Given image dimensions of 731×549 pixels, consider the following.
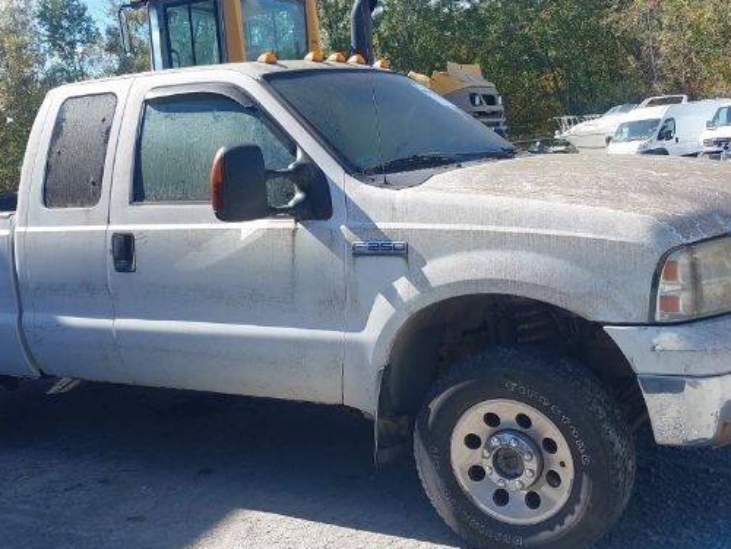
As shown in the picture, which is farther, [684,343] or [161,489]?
[161,489]

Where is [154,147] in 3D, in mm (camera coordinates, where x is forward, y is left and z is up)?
(4566, 1021, 615)

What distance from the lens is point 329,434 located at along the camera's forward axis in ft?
17.8

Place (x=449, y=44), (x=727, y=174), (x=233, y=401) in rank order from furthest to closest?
(x=449, y=44) > (x=233, y=401) > (x=727, y=174)

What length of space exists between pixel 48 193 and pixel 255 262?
1379 mm

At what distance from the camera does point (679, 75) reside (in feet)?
142

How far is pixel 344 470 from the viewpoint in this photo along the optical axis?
485 cm

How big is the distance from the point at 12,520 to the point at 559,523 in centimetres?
253

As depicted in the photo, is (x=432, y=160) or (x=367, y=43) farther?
(x=367, y=43)

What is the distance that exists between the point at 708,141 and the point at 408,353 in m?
17.5

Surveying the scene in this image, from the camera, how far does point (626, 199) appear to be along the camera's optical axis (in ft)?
11.6

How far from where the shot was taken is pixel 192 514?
14.4 feet

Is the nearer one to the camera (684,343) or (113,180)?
(684,343)

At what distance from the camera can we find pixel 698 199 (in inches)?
140

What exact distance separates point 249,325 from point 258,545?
0.93m

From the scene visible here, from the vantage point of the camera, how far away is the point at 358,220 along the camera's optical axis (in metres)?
3.90

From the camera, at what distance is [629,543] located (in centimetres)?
383

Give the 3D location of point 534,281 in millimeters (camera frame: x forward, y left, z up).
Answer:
(3522, -612, -26)

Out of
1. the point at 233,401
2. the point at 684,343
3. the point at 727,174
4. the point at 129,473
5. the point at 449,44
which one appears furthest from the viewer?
the point at 449,44

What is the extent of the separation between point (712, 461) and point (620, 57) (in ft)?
149

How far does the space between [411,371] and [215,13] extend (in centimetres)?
849

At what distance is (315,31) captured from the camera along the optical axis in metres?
12.9

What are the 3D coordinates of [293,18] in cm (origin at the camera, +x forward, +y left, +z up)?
(1242, 95, 334)
